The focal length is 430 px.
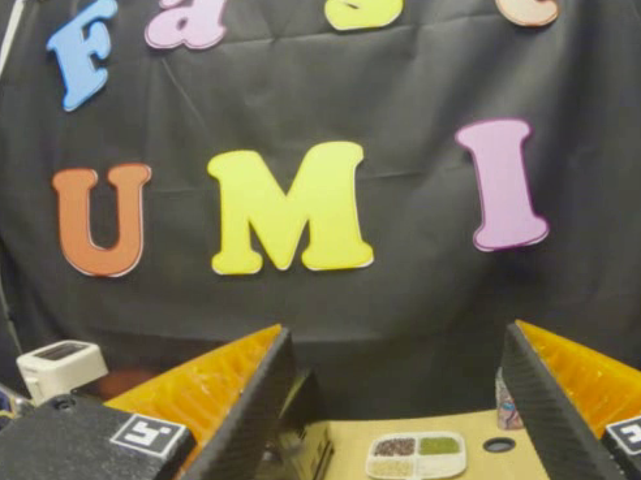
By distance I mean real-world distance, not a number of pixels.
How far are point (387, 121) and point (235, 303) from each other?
0.563 metres

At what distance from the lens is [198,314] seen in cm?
91.7

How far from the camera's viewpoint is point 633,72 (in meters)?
0.722

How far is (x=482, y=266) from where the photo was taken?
822 millimetres

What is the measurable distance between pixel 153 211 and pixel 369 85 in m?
0.598

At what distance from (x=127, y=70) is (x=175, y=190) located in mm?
408

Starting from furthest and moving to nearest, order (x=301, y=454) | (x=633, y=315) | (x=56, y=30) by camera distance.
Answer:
(x=56, y=30) > (x=633, y=315) > (x=301, y=454)

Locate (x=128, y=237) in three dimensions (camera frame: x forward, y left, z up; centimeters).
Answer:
(93.7, 46.5, -1.2)

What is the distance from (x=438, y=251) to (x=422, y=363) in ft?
0.921

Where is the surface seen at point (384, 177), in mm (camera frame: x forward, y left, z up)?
(857, -134, 147)

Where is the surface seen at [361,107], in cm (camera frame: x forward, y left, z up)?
(86.2, -8.5, 32.5)

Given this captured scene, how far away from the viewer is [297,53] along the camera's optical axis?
0.880 m

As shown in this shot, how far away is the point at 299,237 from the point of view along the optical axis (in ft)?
2.918

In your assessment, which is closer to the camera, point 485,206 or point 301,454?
point 301,454

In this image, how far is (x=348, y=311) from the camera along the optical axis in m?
0.873

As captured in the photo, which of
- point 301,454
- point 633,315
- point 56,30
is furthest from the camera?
point 56,30

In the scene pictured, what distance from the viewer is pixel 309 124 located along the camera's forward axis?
2.886 feet

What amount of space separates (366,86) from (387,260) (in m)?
0.433

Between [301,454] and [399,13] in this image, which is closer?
[301,454]

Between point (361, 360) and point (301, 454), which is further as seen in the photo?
point (361, 360)

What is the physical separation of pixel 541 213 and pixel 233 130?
0.712m

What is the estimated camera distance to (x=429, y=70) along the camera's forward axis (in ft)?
2.719

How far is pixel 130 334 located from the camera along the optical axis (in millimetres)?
924
